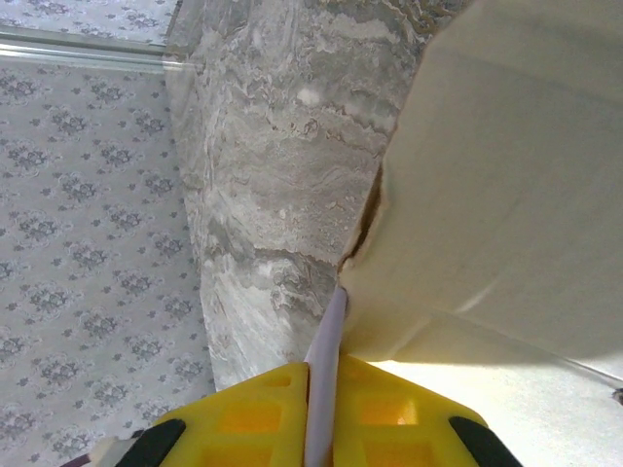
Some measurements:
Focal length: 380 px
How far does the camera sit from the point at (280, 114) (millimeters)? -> Roughly 348 mm.
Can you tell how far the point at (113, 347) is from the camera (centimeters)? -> Roughly 64.1 cm.
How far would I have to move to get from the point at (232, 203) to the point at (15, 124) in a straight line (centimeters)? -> It's about 42.0 cm.
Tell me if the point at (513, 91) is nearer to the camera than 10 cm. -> no
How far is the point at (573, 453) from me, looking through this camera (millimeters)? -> Close to 173 mm.
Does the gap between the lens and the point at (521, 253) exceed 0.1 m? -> yes
